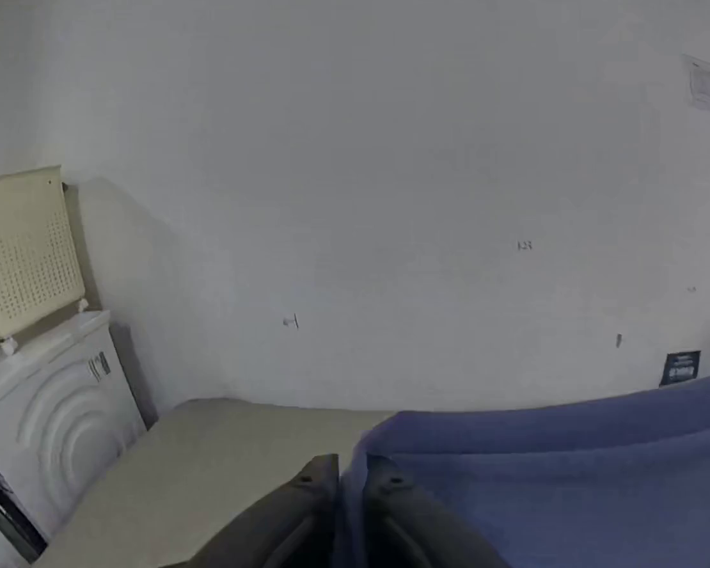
From this vantage point, how far off is pixel [43, 180]? 817 mm
closer one? pixel [63, 247] / pixel [228, 25] Pixel [228, 25]
Quick one: depth of pixel [226, 80]? 837 mm
